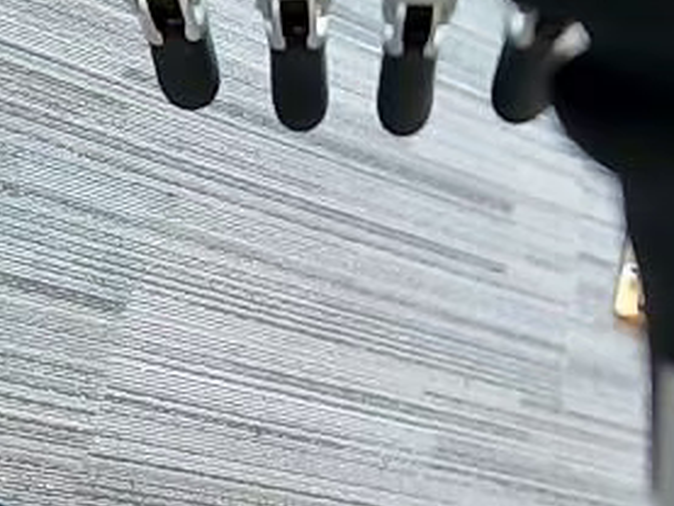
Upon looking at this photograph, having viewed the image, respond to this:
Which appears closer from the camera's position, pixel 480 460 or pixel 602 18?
pixel 602 18

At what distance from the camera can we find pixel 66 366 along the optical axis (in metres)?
0.604

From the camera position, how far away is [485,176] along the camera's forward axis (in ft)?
2.524

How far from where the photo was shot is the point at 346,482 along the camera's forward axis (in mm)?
667

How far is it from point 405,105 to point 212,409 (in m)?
0.495

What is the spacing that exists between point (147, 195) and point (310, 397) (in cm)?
21.9

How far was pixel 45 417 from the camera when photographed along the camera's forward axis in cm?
59.4

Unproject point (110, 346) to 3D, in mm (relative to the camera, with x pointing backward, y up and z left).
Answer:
(-616, -73, 174)

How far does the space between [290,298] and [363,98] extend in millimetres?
207

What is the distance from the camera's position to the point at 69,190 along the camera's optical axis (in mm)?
625

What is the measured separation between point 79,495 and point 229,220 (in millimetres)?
241

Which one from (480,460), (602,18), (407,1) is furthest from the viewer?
(480,460)

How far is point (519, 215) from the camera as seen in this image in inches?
30.62

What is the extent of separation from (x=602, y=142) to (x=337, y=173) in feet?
2.130

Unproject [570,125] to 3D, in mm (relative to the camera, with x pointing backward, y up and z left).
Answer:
(-66, 11, -21)

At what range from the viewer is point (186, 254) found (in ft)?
2.125

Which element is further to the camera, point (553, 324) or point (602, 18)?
point (553, 324)

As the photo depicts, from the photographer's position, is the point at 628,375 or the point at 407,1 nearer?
the point at 407,1

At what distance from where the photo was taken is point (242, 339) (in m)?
0.654

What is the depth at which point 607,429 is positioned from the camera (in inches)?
30.68

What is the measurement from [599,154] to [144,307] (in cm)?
59.5

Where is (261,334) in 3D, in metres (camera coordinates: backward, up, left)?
(-0.661, -0.070, 0.063)

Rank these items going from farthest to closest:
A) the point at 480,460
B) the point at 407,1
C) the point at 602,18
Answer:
1. the point at 480,460
2. the point at 407,1
3. the point at 602,18
